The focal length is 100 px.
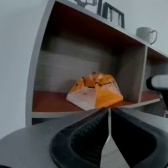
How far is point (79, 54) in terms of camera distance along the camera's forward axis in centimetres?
32.8

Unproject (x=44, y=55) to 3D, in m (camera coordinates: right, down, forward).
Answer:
(-0.118, -0.079, 0.284)

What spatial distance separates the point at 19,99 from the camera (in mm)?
281

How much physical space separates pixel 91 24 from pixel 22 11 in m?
0.201

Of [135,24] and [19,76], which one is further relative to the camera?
[135,24]

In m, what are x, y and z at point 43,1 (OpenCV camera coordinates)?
(-0.137, -0.235, 0.234)

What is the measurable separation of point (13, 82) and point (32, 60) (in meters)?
0.156

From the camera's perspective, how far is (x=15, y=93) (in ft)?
0.896

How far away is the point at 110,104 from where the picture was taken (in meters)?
0.295

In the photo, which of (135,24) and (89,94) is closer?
(89,94)

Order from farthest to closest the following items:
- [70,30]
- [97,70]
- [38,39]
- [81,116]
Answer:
[97,70]
[70,30]
[38,39]
[81,116]

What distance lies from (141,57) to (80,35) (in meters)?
0.225

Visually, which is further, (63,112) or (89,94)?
(89,94)

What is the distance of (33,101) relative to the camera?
22.4cm

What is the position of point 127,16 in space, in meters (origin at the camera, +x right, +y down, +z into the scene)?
(0.199, -0.316, 0.371)

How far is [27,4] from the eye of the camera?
0.726 feet

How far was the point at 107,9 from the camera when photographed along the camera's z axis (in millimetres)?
313

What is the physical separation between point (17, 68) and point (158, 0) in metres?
0.982

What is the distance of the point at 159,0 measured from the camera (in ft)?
1.554

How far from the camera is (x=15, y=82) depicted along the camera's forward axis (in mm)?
267

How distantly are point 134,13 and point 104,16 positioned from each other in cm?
22.6

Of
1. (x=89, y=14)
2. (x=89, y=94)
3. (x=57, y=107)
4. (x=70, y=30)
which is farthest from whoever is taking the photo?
(x=70, y=30)

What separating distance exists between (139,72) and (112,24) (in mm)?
192
